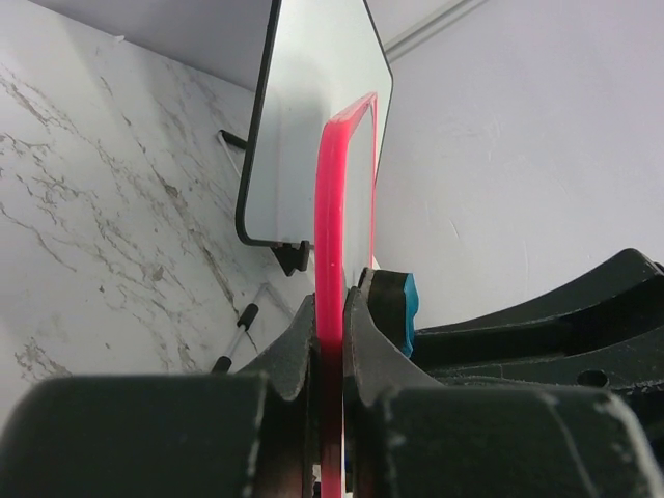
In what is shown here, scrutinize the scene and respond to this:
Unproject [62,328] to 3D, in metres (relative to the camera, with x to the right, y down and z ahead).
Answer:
(-0.135, 0.038, 0.197)

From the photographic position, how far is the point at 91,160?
0.868ft

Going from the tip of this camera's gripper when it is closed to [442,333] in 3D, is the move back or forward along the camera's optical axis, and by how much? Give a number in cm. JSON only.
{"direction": "forward", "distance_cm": 2.7}

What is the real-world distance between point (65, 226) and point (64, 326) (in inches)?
2.33

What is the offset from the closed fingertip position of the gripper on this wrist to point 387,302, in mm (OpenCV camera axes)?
(20, 1, 5)

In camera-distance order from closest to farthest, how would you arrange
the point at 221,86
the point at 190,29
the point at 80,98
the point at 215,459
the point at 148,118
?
the point at 215,459
the point at 80,98
the point at 148,118
the point at 190,29
the point at 221,86

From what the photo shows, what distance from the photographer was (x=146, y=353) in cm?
23.5

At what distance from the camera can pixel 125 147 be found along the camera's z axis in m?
0.30

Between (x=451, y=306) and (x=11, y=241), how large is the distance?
0.77 meters

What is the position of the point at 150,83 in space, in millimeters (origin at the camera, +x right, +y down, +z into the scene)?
(-173, -155, 373)

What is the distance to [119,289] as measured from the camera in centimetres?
23.7

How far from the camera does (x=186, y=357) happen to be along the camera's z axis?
260 mm

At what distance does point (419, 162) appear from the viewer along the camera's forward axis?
805mm

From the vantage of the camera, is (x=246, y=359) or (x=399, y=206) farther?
(x=399, y=206)

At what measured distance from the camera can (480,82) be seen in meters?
0.75

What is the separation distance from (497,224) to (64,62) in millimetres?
718

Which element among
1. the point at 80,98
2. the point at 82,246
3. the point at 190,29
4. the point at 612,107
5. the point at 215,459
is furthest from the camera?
the point at 612,107

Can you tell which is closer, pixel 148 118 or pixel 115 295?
pixel 115 295

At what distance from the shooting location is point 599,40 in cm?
68.0

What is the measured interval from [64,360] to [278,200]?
203mm

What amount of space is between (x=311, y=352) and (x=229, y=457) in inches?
2.39

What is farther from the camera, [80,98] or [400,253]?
[400,253]

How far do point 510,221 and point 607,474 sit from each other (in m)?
0.82

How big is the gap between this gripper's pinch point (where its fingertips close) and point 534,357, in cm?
9.4

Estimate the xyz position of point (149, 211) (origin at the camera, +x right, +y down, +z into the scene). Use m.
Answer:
(-0.136, -0.029, 0.293)

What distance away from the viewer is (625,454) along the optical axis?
0.03 meters

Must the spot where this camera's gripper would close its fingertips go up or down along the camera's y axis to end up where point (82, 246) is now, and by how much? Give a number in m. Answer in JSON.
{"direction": "up", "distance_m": 0.021}
